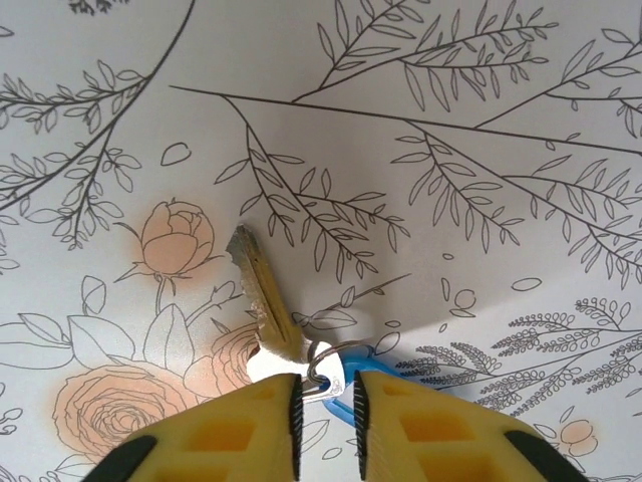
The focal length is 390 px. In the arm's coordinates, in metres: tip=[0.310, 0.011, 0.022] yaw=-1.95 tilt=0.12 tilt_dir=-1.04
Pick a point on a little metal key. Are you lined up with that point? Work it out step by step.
Little metal key: at (263, 295)
Going straight down, the gripper lands at: (324, 359)
Error right in the picture ≈ -0.015 m
Error up in the picture ≈ 0.020 m
Picture right, in the arm's axes = (cos(yaw), sin(yaw)) = (cos(-1.95), sin(-1.95)) = (-0.370, -0.929)
Picture up, in the arm's axes = (-sin(yaw), cos(yaw)) = (0.929, -0.370)
Move = error right × picture right + error up × picture up = -0.015 × (-0.370, -0.929) + 0.020 × (0.929, -0.370) = (0.024, 0.007) m
Goal = tip + move = (0.310, 0.011) + (0.024, 0.007) = (0.334, 0.018) m
Length of the move = √(0.024² + 0.007²) = 0.025 m
Lined up (within 0.02 m)? 0.025 ≥ 0.02, so no
